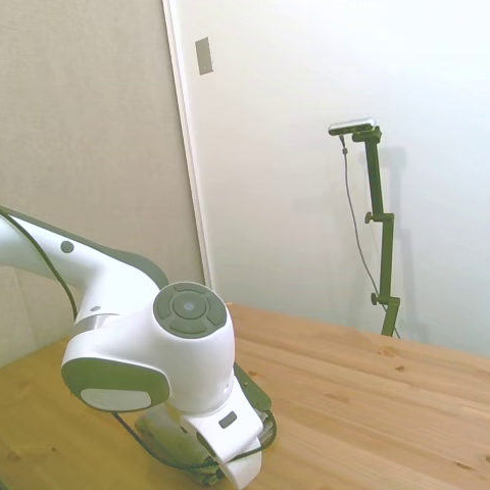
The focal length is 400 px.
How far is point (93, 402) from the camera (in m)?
0.41
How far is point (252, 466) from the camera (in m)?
0.47
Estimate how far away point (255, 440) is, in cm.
46.3
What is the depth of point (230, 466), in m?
0.45
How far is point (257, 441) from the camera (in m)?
0.46
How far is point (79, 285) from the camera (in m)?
0.48
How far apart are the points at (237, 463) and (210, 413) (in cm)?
6.4
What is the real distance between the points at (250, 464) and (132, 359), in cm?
20.1
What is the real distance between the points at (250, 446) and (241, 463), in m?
0.02
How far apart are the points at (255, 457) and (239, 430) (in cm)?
4.9
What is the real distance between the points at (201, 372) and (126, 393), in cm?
7.6
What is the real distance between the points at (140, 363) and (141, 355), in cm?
0.8
